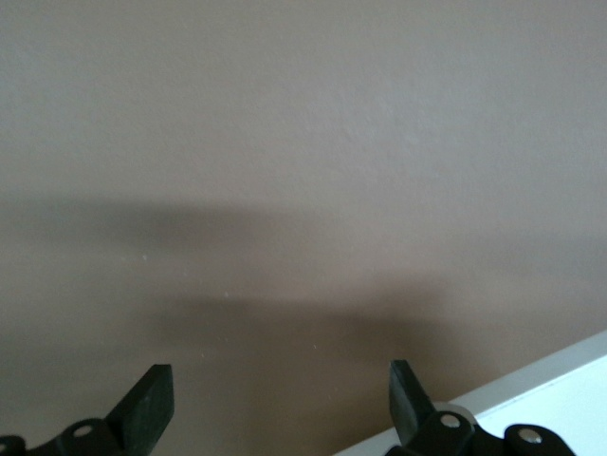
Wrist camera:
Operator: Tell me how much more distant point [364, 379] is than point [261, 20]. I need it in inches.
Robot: 2.0 in
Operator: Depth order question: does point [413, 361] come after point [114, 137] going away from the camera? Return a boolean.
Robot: true
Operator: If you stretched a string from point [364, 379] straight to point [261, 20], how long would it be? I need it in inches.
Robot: 10.8 in
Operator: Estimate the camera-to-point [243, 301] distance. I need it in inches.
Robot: 10.9 in
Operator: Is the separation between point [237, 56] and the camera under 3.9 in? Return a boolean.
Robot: false
